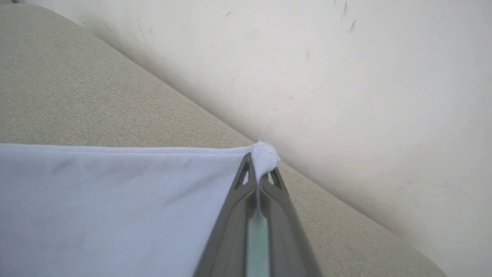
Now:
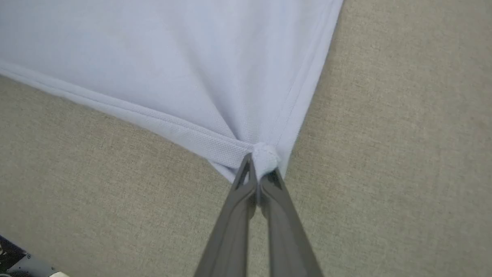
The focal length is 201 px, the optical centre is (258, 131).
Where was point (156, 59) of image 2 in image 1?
out of view
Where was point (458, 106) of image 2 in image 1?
out of view
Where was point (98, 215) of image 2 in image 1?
out of view
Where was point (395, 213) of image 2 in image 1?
out of view
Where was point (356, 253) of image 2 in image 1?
out of view
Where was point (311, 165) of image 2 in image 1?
out of view
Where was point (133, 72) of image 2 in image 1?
out of view
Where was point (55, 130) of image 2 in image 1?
out of view
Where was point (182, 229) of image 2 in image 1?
out of view
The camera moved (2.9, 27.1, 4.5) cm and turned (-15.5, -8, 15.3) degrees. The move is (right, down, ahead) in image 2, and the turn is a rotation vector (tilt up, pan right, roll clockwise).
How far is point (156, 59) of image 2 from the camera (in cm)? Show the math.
Same point in image 1: out of view, so can't triangulate
Depth ≈ 17.5 cm
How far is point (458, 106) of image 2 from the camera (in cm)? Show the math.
Same point in image 1: out of view, so can't triangulate
Depth ≈ 17.7 cm
